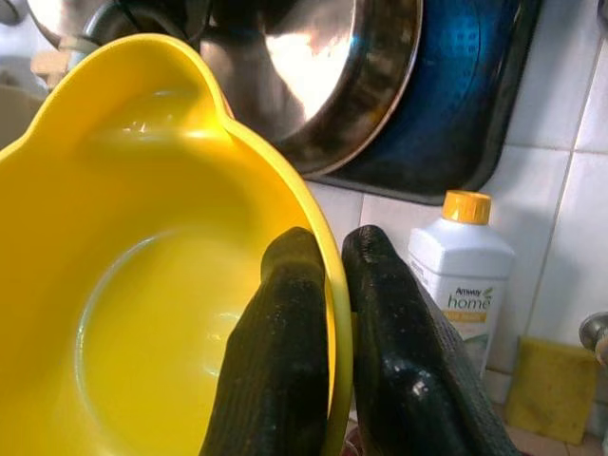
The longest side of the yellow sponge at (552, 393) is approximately 0.09 meters.
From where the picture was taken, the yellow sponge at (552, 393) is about 0.36 meters away.
